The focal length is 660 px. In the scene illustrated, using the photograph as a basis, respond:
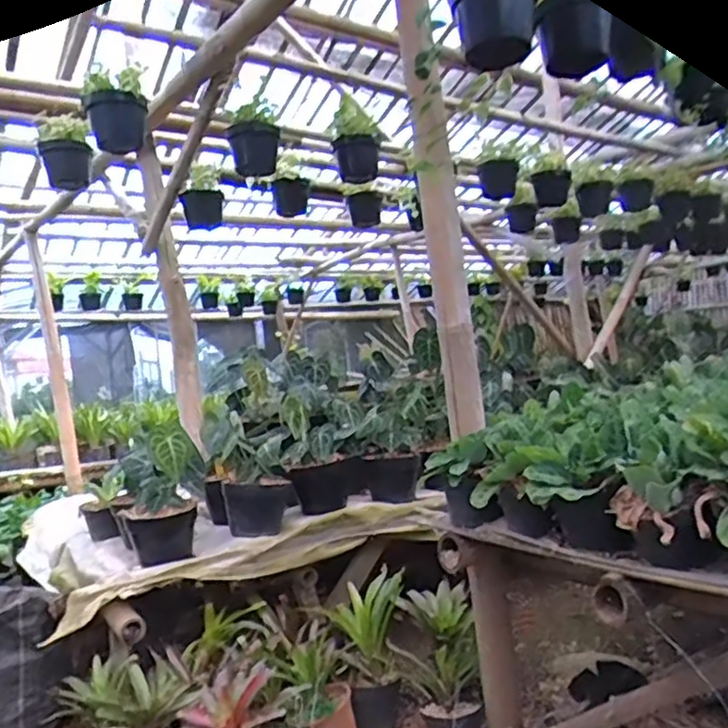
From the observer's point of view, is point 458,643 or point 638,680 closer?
point 638,680

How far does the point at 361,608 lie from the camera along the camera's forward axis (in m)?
1.82

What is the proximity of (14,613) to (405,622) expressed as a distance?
1.05 metres

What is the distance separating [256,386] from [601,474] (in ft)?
6.22

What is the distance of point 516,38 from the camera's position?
1.10 metres

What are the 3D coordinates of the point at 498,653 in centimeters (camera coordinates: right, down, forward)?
(32.0, 69.0, 157.4)

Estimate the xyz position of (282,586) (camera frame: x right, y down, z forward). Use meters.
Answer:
(-0.265, 0.721, 2.145)

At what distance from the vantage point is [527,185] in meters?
2.58

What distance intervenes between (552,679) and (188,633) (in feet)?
4.42

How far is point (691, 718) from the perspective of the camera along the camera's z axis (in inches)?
60.36

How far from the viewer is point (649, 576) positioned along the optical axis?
101.2 centimetres

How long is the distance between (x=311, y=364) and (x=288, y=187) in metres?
0.74

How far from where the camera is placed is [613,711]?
1248 mm

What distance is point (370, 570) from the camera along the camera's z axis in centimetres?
245.5

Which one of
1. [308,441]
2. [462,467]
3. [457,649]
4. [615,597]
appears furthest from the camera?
[308,441]

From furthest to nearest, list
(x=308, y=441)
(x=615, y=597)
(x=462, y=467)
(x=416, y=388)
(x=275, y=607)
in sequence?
(x=416, y=388) > (x=308, y=441) > (x=275, y=607) > (x=462, y=467) > (x=615, y=597)

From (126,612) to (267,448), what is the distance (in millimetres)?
632

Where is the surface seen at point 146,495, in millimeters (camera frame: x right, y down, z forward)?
(-673, 407, 2046)

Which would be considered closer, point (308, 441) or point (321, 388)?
point (308, 441)

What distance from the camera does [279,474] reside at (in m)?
2.20

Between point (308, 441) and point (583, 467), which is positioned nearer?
point (583, 467)

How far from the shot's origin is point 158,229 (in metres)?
2.42

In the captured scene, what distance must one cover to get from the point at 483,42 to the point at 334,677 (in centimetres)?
151.9
